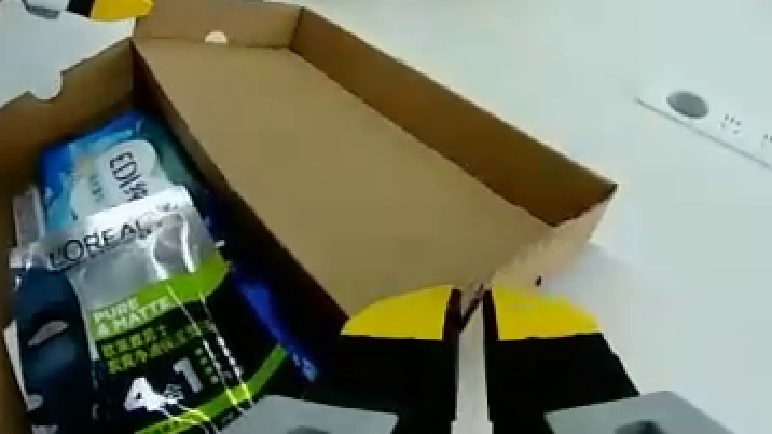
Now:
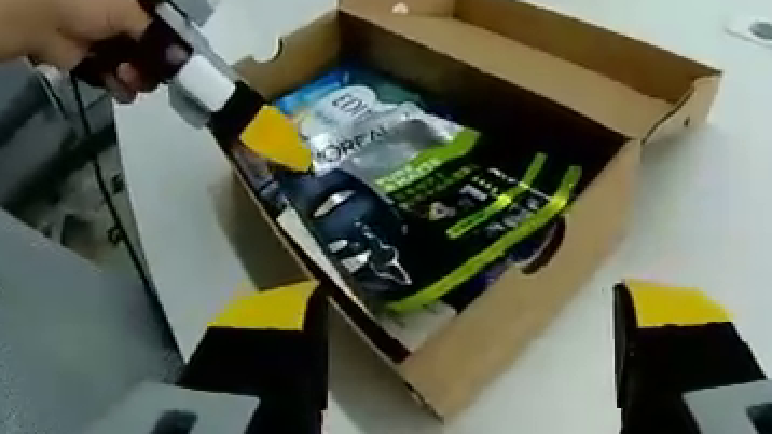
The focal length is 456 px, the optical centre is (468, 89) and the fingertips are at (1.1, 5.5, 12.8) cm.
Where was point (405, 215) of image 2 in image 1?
[104, 386]
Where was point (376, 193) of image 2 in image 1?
[86, 336]
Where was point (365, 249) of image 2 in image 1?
[54, 421]
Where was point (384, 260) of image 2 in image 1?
out of view
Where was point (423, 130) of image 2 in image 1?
[177, 238]
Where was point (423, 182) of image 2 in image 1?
[140, 334]
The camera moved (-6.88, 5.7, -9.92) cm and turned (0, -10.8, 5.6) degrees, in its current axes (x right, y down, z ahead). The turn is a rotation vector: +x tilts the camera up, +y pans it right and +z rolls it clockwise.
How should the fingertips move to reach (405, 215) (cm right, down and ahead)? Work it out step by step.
Match in image 1: (104, 386)
Lens distortion: too large to triangulate
Depth: about 21.9 cm
Right of the camera: about -3.1 cm
Down from the camera: about 6.3 cm
From the fingertips = (right, down, depth) - fingertips = (-3.1, 6.3, 21.9) - (1.1, 5.5, 12.8) = (-4.2, 0.8, 9.1) cm
Would closing now pinch that exact spot? no
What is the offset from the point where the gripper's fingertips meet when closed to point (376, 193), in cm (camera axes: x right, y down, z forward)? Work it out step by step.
Match in image 1: (86, 336)
Lens distortion: too large to triangulate
Depth: about 23.9 cm
Right of the camera: about -5.0 cm
Down from the camera: about 5.6 cm
From the fingertips = (right, down, depth) - fingertips = (-5.0, 5.6, 23.9) - (1.1, 5.5, 12.8) = (-6.1, 0.1, 11.1) cm
Would closing now pinch that exact spot? no
